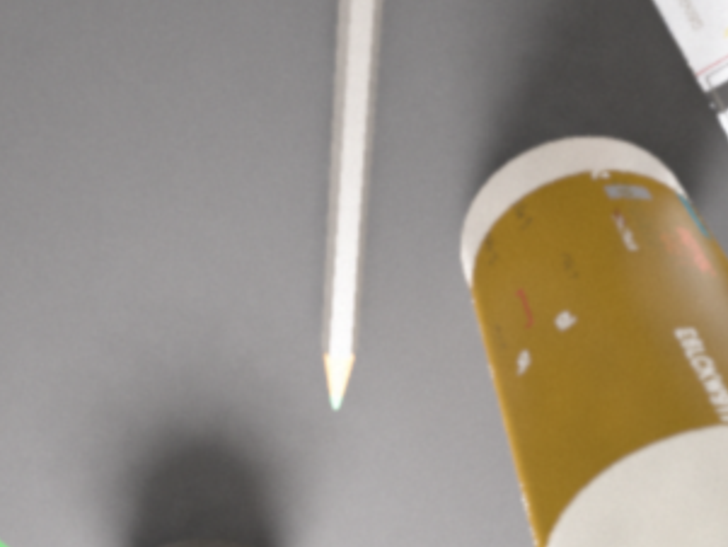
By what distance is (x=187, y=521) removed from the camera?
11.42 inches

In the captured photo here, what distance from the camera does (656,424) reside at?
0.155m

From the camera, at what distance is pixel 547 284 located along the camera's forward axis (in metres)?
0.192

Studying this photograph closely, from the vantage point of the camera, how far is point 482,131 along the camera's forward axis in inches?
8.81

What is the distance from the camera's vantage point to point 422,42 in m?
0.210

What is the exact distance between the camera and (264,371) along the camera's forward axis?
0.854 feet

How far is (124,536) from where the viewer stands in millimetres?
292

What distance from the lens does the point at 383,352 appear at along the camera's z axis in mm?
259
